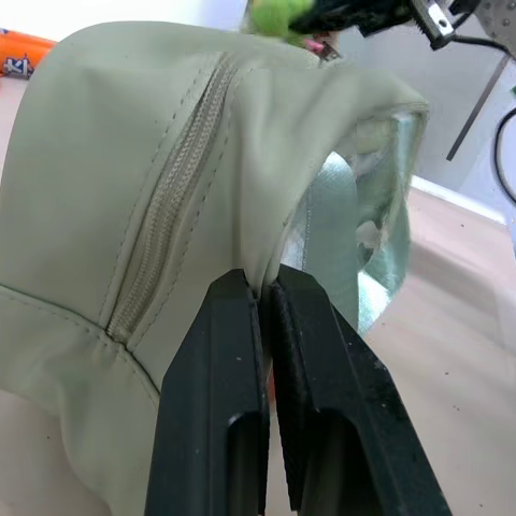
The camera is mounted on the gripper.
Q: Looking at this picture, how long is the zipper at pixel (182,171)? Use a full sentence.
A: The estimated length of the zipper at pixel (182,171) is 3.4 inches.
Q: Please tell me the depth of the zipper at pixel (182,171) as seen from the camera. Use a full sentence.
A: The scene depth at the zipper at pixel (182,171) is 4.4 inches.
